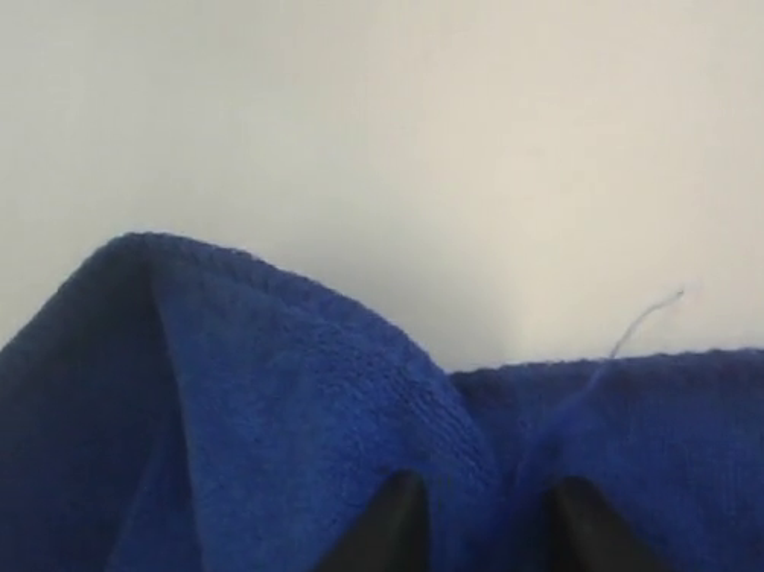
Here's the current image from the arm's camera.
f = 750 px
<question>I'd like to know the vertical offset, gripper frame, from my fingers' line to the blue towel seen at (207, 409). I need it in centimeters.</question>
<answer>It's 0.8 cm up.</answer>
<question>Sideways, where's the blue towel seen at (207, 409) compared to the fingertips? I need it in centimeters.</question>
<answer>5.2 cm to the left, approximately.</answer>
<question>Say the depth of the blue towel seen at (207, 409). I need it in centimeters.</question>
<answer>I'd estimate 14.3 cm.</answer>
